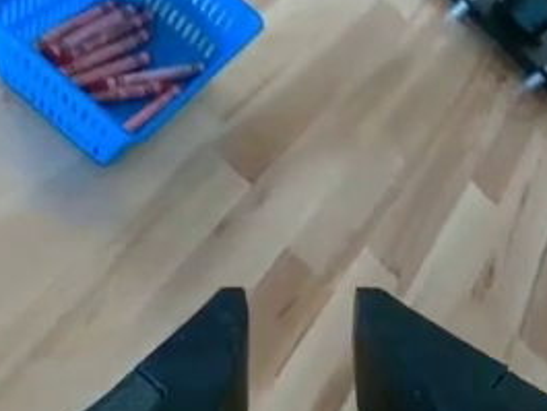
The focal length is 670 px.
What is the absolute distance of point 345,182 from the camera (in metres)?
0.503

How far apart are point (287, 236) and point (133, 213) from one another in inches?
4.26

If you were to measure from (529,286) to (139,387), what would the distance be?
532 mm

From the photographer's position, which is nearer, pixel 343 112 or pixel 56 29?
pixel 56 29

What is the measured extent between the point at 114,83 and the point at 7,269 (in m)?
0.142

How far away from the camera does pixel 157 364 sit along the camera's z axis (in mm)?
75

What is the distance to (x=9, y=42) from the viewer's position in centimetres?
36.0

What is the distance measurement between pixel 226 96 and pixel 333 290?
158 millimetres

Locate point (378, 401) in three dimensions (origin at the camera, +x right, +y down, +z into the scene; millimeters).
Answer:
(14, 26, 91)

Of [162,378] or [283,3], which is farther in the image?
[283,3]

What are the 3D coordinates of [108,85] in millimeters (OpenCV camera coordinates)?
(-106, -77, 424)

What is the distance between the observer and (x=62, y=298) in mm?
355

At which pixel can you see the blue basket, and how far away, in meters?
[118,32], 0.448 meters

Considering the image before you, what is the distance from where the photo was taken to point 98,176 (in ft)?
1.315

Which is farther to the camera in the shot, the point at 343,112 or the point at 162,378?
the point at 343,112

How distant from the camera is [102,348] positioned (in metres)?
0.354

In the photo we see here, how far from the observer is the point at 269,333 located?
40.9 centimetres

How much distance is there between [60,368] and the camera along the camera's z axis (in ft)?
1.109
